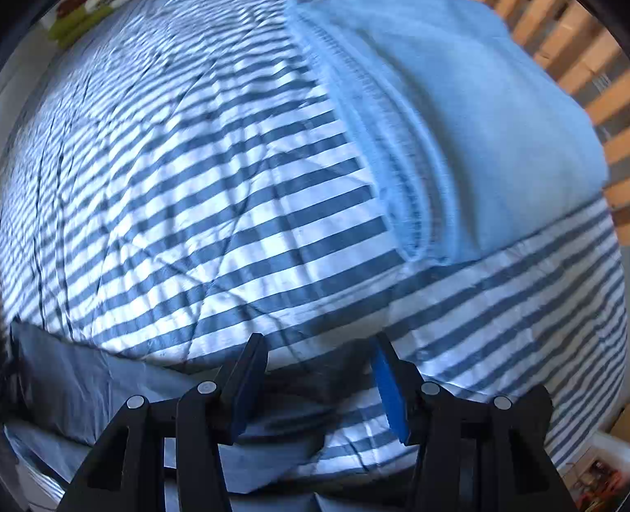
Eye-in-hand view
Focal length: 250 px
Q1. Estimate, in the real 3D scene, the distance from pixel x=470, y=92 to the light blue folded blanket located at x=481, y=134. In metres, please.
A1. About 0.04 m, straight-line.

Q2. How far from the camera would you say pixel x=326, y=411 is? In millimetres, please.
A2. 123 mm or so.

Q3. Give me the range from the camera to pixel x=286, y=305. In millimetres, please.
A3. It's 135 mm away.

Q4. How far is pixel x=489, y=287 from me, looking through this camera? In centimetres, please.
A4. About 14 cm.

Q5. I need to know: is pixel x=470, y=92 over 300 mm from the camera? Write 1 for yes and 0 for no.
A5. 0

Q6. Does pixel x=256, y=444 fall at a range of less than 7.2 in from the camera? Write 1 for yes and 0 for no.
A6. 1

